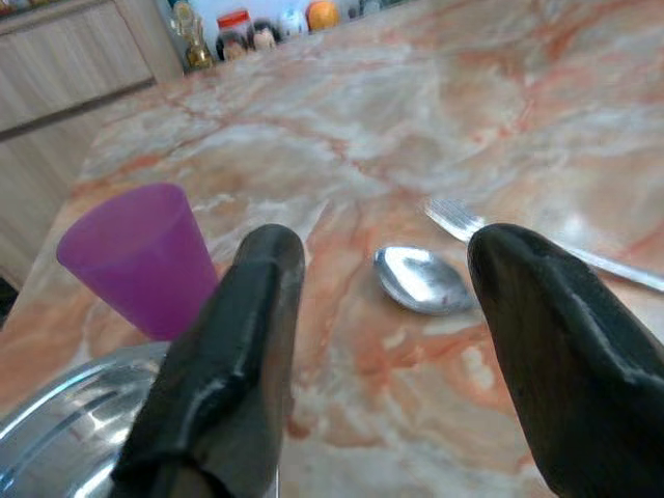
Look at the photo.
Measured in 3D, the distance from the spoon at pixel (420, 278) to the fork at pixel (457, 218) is 2.9 in.
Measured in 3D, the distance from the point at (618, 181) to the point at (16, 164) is 40.7 in.
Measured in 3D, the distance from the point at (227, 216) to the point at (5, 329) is 7.5 in.
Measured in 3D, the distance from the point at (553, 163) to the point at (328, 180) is 7.0 in.
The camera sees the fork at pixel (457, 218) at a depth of 11.1 in.
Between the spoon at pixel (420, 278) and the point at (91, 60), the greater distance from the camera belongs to the point at (91, 60).
